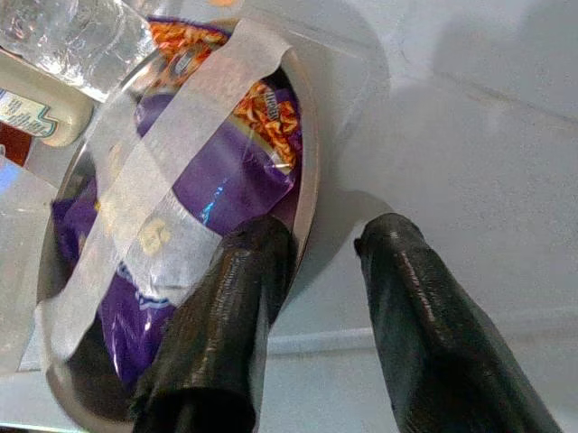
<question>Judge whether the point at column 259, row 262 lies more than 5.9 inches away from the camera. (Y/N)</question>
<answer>N.</answer>
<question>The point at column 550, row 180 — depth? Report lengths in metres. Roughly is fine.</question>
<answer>0.09 metres.</answer>
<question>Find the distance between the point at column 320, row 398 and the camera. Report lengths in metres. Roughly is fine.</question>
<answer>0.10 metres.</answer>
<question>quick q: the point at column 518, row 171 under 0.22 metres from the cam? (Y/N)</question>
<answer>Y.</answer>
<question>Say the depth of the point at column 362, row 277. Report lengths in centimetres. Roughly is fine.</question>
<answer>10 centimetres.</answer>
